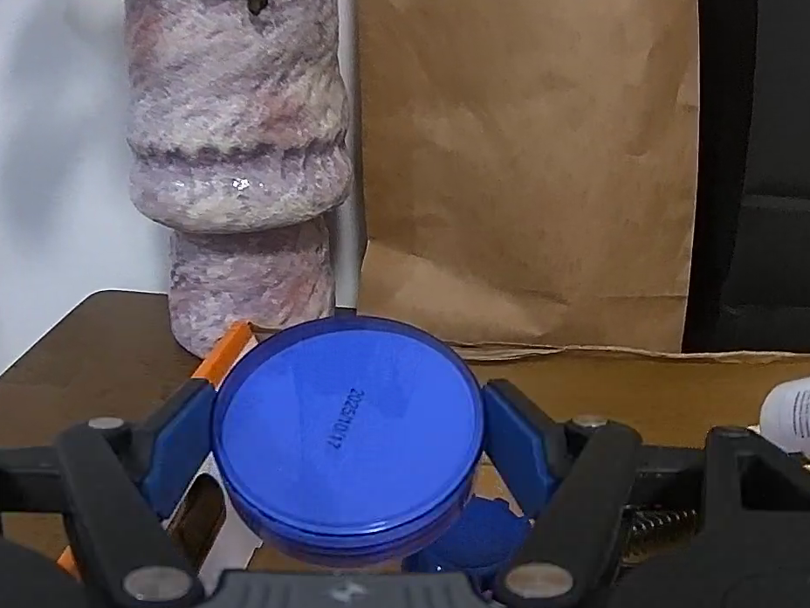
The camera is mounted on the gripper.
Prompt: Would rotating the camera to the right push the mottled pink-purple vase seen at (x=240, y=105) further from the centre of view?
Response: yes

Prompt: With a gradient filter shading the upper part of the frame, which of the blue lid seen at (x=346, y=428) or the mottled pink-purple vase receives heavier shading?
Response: the mottled pink-purple vase

